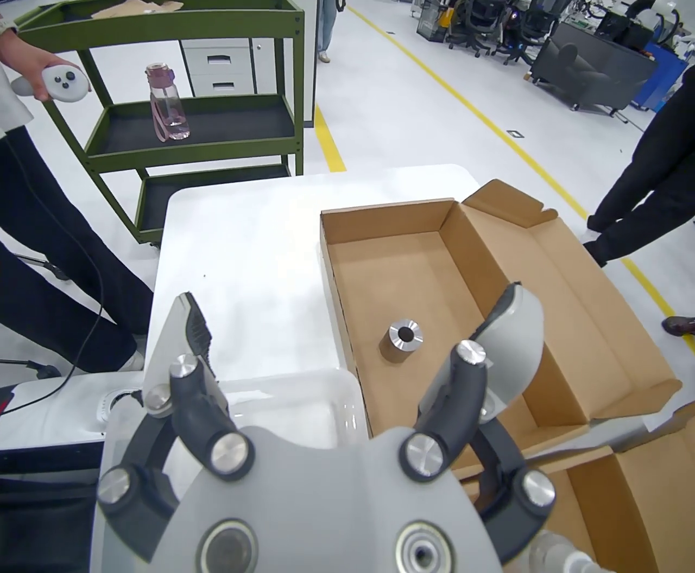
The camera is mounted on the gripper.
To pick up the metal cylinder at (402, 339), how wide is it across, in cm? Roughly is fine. 4
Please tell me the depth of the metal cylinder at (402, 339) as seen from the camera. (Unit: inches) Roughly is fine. 12
